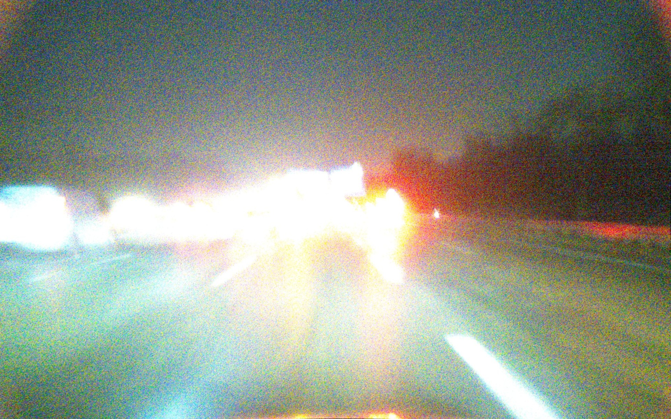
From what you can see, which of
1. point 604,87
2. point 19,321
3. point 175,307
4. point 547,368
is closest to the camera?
point 547,368

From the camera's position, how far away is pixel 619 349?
642 centimetres

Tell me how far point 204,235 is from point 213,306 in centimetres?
2439

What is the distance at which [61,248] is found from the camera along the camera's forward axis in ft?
51.6

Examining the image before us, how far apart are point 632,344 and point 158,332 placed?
220 inches

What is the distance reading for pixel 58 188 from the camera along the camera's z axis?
1586cm

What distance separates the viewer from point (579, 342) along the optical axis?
6.66 metres

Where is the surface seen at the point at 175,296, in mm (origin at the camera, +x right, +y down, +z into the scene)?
(-2731, 1432, 9330)

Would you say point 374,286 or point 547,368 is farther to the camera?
point 374,286

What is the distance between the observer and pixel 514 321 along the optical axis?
303 inches

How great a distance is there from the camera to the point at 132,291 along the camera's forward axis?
10.2 meters

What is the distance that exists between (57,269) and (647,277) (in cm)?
1355

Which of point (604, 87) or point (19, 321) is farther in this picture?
point (604, 87)

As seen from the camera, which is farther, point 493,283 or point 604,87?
point 604,87

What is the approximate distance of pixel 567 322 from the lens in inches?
300

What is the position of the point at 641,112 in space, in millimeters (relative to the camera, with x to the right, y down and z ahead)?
(14397, -4285, 27011)

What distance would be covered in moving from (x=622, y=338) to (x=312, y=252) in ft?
40.0

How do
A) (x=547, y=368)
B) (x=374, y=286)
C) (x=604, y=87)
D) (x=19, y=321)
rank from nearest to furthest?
(x=547, y=368) < (x=19, y=321) < (x=374, y=286) < (x=604, y=87)

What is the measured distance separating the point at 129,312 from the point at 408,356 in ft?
14.2

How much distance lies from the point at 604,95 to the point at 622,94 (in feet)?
2.67

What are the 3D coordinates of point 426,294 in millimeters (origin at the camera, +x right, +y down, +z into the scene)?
(1551, 1517, 10204)

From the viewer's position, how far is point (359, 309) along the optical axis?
28.6 ft

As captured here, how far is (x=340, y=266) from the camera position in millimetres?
14599
